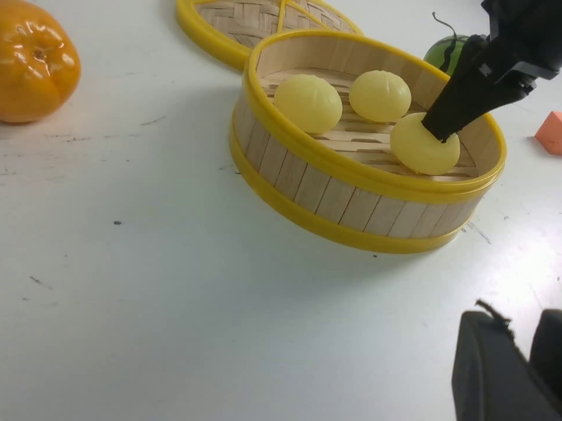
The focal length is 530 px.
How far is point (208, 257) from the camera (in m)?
0.336
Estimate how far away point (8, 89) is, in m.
0.330
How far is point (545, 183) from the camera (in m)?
0.562
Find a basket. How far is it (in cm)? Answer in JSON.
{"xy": [332, 179], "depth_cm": 35.2}
